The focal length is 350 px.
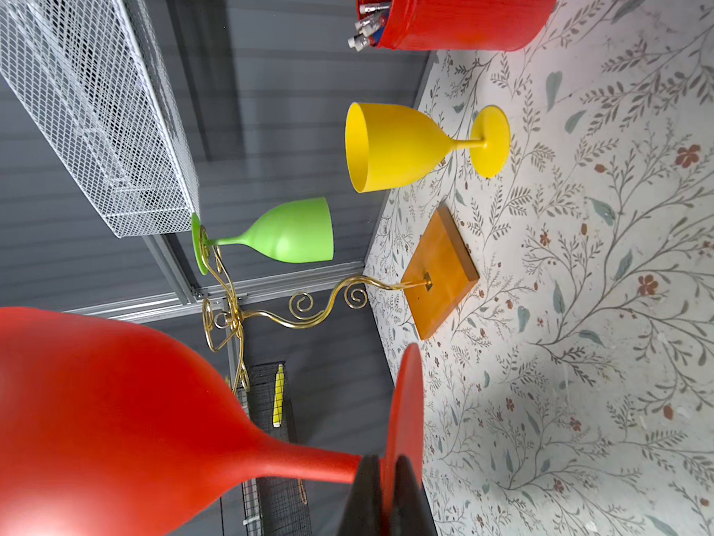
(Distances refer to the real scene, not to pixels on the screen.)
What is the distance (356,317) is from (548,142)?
2.457 ft

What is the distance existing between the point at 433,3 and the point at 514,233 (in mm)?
229

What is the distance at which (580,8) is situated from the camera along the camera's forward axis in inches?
10.87

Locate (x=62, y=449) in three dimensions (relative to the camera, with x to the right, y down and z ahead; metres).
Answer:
(-0.078, 0.046, 0.100)

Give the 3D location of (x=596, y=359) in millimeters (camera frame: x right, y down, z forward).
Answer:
(224, 80, 305)

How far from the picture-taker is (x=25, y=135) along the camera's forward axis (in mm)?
503

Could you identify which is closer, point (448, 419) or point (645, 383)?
point (645, 383)

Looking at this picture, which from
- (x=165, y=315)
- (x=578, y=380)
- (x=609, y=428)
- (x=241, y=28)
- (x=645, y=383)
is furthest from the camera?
(x=165, y=315)

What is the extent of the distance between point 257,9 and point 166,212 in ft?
0.88

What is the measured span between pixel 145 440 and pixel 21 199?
2.202ft

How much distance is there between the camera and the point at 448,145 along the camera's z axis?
0.38 m

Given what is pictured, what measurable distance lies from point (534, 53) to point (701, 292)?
0.24 m

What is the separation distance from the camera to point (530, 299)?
0.38 meters

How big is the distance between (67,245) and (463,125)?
0.72 metres

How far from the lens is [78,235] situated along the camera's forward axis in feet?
2.23

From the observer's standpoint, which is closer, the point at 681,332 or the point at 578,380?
the point at 681,332

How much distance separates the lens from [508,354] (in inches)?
16.97

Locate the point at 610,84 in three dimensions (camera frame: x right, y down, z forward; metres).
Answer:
(0.200, -0.135, 0.261)

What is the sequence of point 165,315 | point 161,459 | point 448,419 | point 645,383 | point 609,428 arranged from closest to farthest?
1. point 161,459
2. point 645,383
3. point 609,428
4. point 448,419
5. point 165,315

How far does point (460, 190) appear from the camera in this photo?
0.48m

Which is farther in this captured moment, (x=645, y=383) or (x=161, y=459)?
(x=645, y=383)

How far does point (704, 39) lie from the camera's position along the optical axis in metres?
0.20

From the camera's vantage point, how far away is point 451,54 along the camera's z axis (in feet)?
1.50
